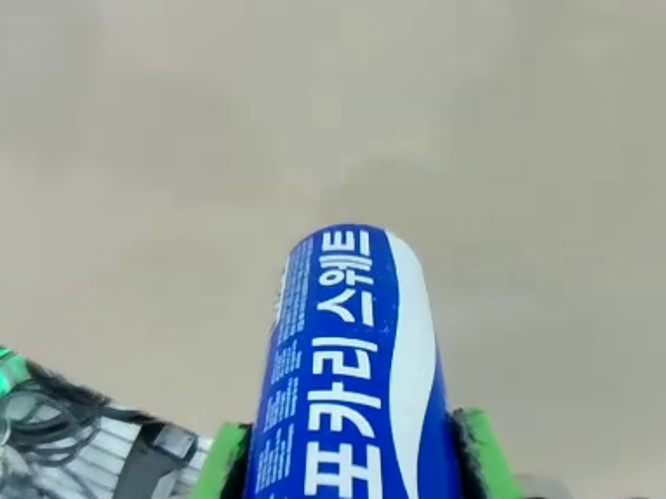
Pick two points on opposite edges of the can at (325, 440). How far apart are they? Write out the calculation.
Physical span ≈ 4.2 cm
Edge pixels: (251, 440), (452, 440)
Span in pixels = 452 - 251 = 201 px
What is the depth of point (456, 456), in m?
0.130
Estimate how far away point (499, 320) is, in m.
0.302
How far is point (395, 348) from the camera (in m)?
0.143
